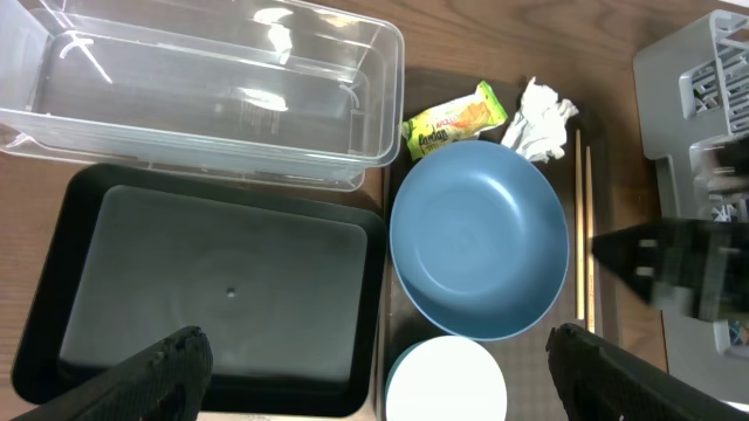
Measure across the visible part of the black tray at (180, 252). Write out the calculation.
True size ≈ 27.8 cm
Edges: (40, 280), (376, 319)
Size in pixels = √((376 - 40)² + (319 - 280)²) = 338 px
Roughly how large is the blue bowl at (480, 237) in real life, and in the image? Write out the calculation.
True size ≈ 19.7 cm
Edges: (435, 152), (524, 330)
Size in pixels = √((524 - 435)² + (330 - 152)²) = 199 px
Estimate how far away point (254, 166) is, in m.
0.352
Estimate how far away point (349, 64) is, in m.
0.396
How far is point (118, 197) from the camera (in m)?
0.341
